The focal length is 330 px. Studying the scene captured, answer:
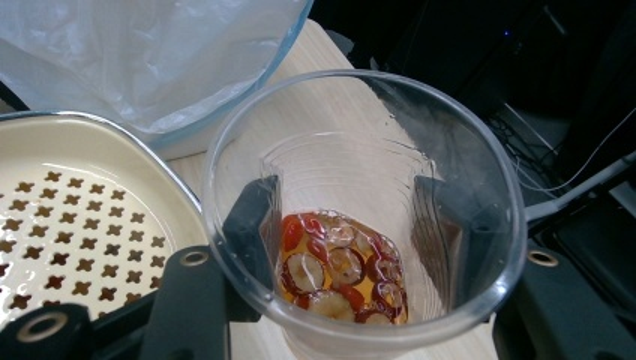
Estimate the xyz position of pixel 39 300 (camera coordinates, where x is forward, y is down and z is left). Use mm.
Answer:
(139, 52, 120)

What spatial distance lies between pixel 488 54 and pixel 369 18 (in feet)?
1.92

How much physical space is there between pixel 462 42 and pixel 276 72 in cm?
134.7

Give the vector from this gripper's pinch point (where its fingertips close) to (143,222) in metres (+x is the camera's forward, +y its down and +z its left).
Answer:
(0.064, 0.017, 0.103)

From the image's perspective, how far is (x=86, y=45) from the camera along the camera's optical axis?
19.4 cm

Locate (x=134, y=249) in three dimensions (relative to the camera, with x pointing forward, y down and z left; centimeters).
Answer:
(16.6, 3.6, 9.4)

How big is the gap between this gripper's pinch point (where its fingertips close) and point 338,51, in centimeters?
54.5

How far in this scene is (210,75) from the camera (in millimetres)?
236

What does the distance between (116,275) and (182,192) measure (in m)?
0.05

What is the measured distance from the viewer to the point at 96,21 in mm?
185

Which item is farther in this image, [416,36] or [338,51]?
[416,36]

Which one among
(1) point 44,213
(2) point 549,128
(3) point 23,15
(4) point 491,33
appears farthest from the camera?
(2) point 549,128

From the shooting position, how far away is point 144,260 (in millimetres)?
164

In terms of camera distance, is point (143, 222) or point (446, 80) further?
point (446, 80)

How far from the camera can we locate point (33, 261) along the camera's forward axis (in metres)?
0.15

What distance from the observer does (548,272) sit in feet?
0.22

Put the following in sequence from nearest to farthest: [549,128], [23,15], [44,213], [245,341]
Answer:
[44,213]
[23,15]
[245,341]
[549,128]

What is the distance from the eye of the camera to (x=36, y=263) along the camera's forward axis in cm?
14.7

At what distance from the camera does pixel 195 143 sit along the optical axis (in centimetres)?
32.2

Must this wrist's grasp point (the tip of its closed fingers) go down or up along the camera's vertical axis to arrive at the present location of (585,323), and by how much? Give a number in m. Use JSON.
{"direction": "down", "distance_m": 0.017}

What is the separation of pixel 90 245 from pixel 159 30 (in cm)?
13.2

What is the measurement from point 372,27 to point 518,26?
25.28 inches

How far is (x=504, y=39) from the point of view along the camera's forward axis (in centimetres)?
139.7

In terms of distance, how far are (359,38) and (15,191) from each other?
177.1 centimetres

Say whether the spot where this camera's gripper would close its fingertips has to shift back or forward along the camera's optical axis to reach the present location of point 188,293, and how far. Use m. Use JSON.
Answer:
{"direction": "back", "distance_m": 0.051}

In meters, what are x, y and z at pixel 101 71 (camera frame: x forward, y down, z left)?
(0.208, -0.070, 0.139)

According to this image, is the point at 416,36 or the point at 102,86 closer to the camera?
the point at 102,86
